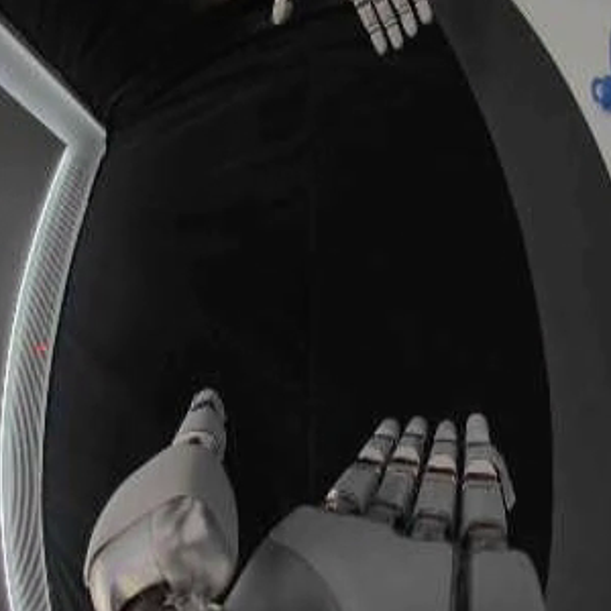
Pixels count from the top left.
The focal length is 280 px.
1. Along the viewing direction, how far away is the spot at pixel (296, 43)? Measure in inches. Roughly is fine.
37 in
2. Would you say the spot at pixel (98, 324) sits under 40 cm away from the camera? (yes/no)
no
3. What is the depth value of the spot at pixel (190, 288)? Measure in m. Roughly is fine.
0.70 m
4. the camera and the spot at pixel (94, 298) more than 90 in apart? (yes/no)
no
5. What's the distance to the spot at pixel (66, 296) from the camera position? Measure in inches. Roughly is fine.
42 in
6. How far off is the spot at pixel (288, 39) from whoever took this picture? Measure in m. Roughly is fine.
0.96 m
